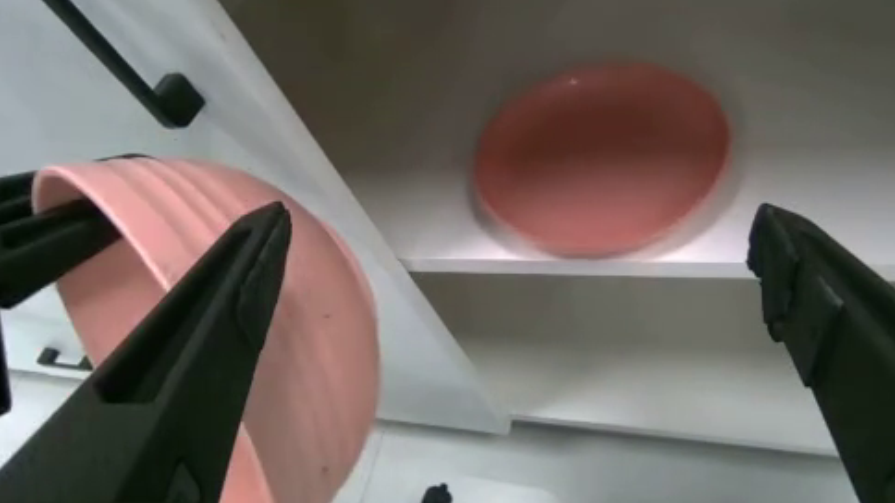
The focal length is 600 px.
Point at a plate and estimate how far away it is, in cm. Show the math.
Position in the image: (601, 158)
Edge pixels: (474, 161), (731, 161)
Span in pixels = 731 − 474 = 257 px
Actual span ≈ 17.0 cm
Depth = focal length × actual span ÷ span in pixels = 600 × 17.0 ÷ 257 = 39.7 cm
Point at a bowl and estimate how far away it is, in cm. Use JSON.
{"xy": [289, 348], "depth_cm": 15.9}
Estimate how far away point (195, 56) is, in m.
0.278
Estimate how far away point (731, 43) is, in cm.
44.2
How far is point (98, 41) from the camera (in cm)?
25.8
